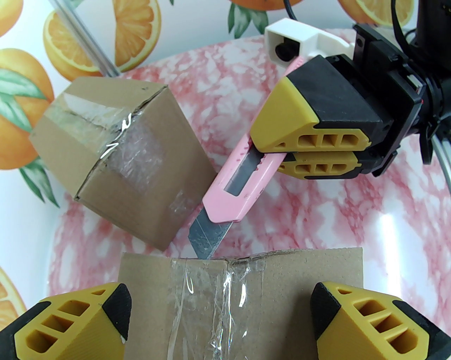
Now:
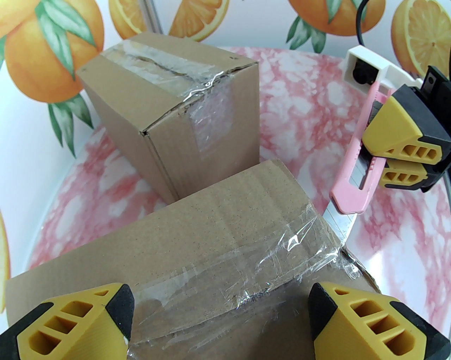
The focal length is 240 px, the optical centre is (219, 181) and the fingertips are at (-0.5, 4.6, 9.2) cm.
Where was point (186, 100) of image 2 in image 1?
[103, 156]
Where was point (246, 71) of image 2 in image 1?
[156, 101]
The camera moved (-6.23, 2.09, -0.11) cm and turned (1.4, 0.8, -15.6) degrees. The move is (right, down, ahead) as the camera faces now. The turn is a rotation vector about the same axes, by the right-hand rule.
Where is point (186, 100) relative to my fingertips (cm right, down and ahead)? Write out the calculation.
Same point in image 1: (103, 156)
Lens distortion: too large to triangulate
Depth by eye ≈ 17.4 cm
Right of the camera ≈ -2.5 cm
Down from the camera ≈ -6.2 cm
Offset = (right, down, depth) − fingertips = (-2.5, -6.2, 17.4) − (-0.5, 4.6, 9.2) = (-2.0, -10.8, 8.2) cm
Between the fingers? no
